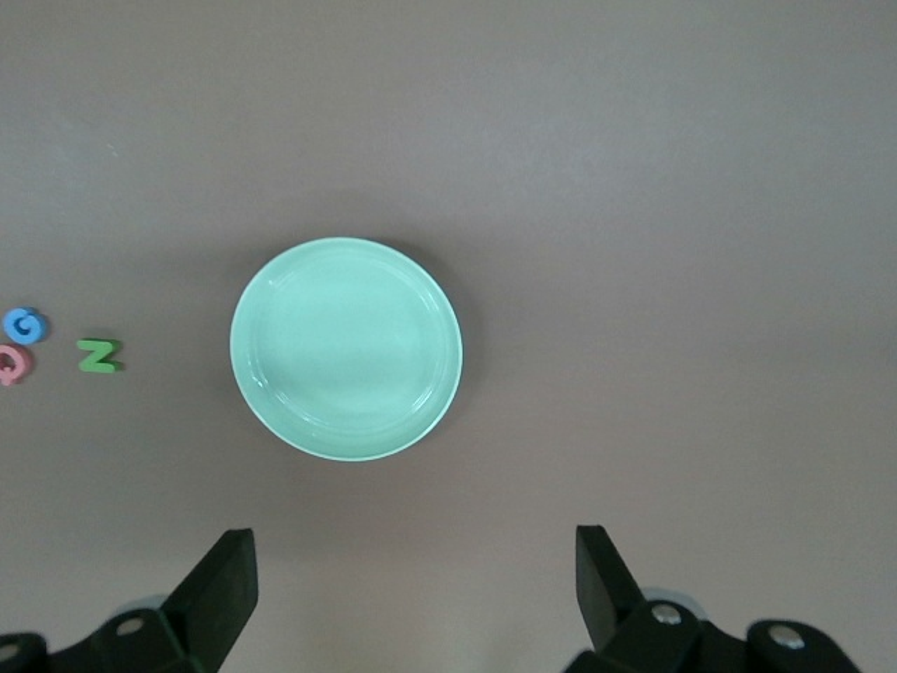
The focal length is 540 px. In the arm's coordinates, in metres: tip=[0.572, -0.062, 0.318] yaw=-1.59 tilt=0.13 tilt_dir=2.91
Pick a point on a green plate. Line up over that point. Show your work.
Green plate: at (345, 351)
Where the gripper would land: (445, 319)
Error right in the image ≈ -0.089 m
Error up in the image ≈ -0.031 m
Image right, in the arm's axes = (cos(yaw), sin(yaw)) = (cos(-1.59), sin(-1.59)) = (-0.019, -1.000)
Image up, in the arm's axes = (-sin(yaw), cos(yaw)) = (1.000, -0.019)
Move = error right × image right + error up × image up = -0.089 × (-0.019, -1.000) + (-0.031) × (1.000, -0.019) = (-0.029, 0.090) m
New position = tip + move = (0.572, -0.062) + (-0.029, 0.090) = (0.543, 0.028) m
Length of the move = √((-0.029)² + 0.090²) = 0.095 m
Already lined up (within 0.02 m)? 0.095 ≥ 0.02, so no
